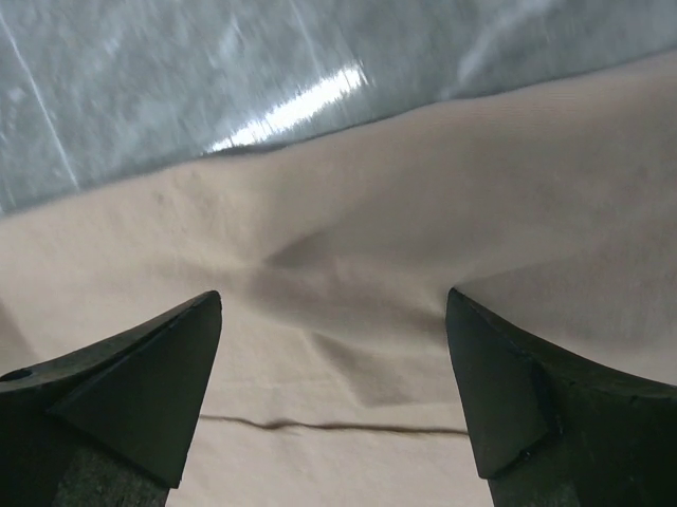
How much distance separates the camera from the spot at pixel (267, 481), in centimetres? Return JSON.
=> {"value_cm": 23.8}
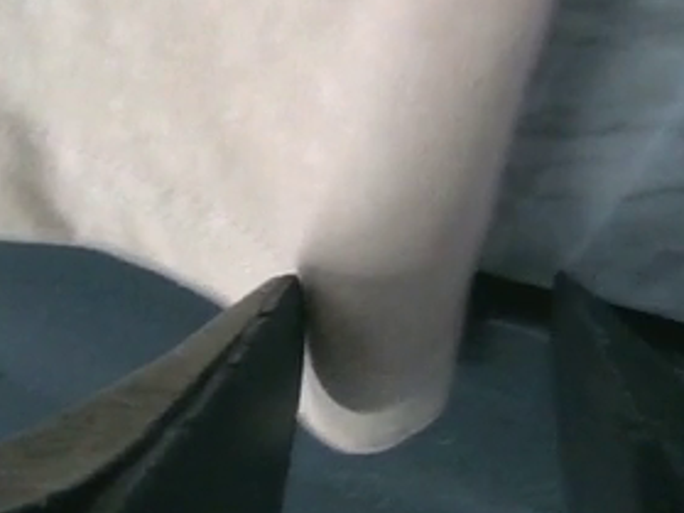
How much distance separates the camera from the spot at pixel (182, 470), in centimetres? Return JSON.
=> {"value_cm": 9.2}
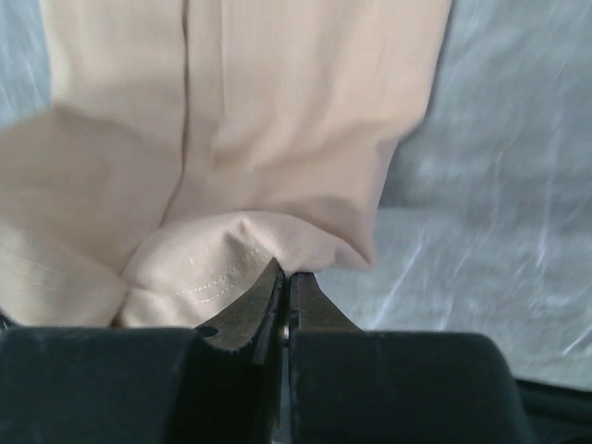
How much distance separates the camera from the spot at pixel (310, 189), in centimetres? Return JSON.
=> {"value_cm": 19.6}
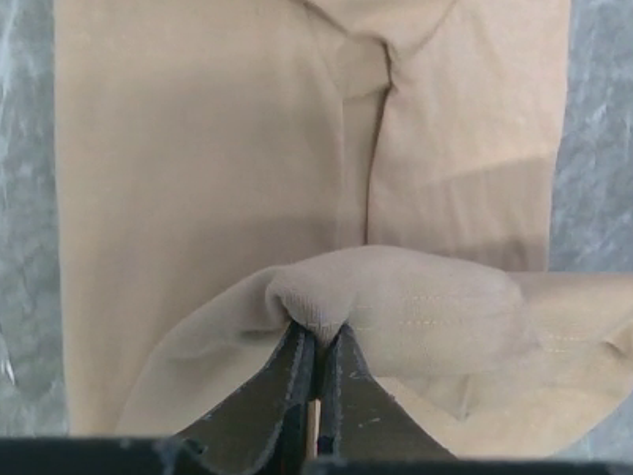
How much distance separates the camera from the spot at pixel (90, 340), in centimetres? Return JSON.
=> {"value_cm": 22.1}
